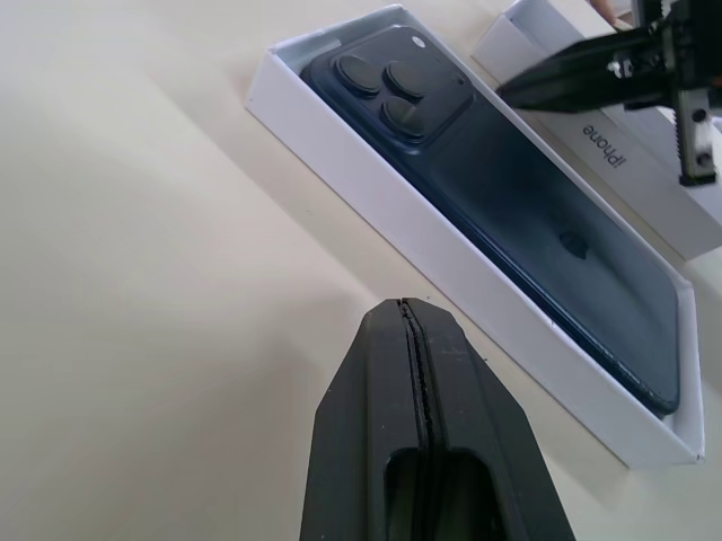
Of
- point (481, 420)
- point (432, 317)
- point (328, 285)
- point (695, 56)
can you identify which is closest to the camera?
point (481, 420)

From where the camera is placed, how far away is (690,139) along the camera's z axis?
0.602 ft

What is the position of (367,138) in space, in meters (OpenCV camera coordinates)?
(0.001, -0.039, 0.125)

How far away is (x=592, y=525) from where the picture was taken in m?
0.12

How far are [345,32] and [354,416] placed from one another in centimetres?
12.8

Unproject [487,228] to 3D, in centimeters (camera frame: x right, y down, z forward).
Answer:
(3.6, -1.3, 12.7)

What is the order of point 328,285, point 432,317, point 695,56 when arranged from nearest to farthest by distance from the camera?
1. point 432,317
2. point 328,285
3. point 695,56

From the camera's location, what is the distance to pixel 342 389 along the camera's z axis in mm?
70

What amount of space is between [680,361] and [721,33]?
12.3cm

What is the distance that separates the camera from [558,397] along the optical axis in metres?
0.13

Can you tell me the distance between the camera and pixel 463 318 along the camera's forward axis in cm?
13.4

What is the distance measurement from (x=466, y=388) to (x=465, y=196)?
7.6 centimetres

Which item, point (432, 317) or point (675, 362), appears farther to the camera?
point (675, 362)

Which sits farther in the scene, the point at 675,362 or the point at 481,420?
the point at 675,362

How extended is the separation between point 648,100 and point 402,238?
14.2cm

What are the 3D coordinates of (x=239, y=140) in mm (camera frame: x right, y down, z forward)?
(-36, -40, 130)

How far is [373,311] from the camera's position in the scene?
0.09m

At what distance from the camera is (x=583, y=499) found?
4.98 inches

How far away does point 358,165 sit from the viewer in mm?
126

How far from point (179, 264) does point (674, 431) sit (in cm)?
14.6

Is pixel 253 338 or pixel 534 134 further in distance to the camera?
pixel 534 134

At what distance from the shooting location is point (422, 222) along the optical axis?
0.12 meters

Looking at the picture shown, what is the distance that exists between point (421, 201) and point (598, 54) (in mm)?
127
